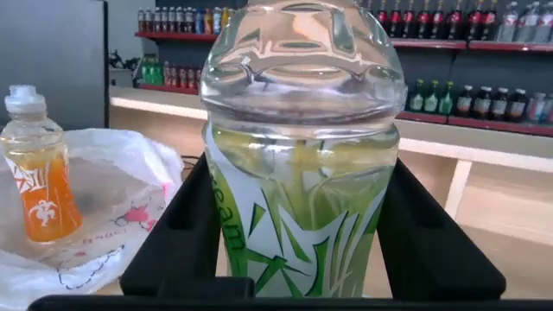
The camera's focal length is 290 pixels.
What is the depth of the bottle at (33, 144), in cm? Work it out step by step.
Physical size ≈ 21.3 cm
Endpoints: (18, 85), (58, 237)
Size in the image = √((58 - 18)² + (237 - 85)²) = 157 px
Depth = focal length × physical size / size in the image = 290 × 21.3 / 157 = 39.3 cm
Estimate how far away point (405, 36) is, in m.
1.561
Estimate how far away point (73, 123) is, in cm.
63.7
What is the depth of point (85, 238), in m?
0.437
